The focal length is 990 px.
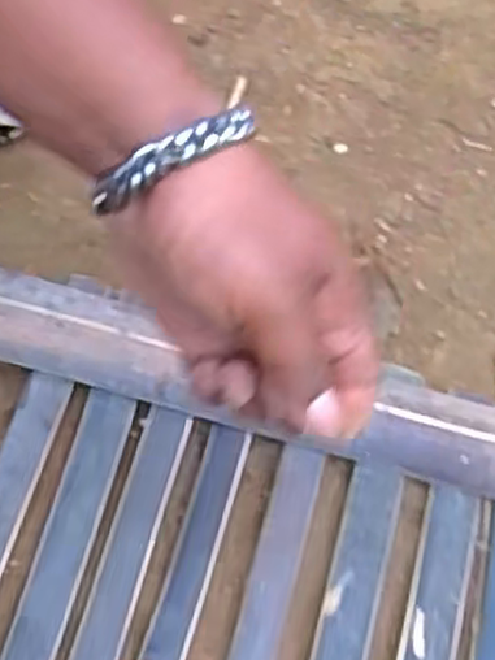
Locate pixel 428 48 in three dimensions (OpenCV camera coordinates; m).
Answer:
(0.124, -0.193, 0.656)

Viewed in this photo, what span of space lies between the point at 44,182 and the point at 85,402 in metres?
0.149

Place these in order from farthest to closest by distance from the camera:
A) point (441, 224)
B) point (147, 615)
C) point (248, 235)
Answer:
point (441, 224), point (147, 615), point (248, 235)

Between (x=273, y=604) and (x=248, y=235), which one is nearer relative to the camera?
(x=248, y=235)

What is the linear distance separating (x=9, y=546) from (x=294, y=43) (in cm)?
36.3

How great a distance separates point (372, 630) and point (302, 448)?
10.1 cm

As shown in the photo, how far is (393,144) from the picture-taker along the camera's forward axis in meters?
0.637

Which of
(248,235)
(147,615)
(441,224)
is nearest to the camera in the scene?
(248,235)

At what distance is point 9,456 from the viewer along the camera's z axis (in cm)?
55.0

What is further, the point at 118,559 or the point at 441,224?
the point at 441,224

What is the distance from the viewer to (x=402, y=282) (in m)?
0.605

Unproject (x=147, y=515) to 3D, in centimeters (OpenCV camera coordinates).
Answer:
(-5.3, 9.8, 55.4)

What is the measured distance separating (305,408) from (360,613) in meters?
0.211

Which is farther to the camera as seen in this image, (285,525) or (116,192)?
(285,525)

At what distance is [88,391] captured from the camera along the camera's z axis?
1.867 feet

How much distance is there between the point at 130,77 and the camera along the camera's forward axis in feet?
1.071

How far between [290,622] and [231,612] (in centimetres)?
3.1

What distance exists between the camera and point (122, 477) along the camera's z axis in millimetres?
566

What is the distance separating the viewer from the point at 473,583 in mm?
539

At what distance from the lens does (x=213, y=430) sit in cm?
56.4

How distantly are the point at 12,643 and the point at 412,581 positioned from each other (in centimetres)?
21.0

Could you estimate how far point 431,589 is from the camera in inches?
21.14

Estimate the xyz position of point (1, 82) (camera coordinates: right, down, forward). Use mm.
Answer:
(-83, -84, 332)
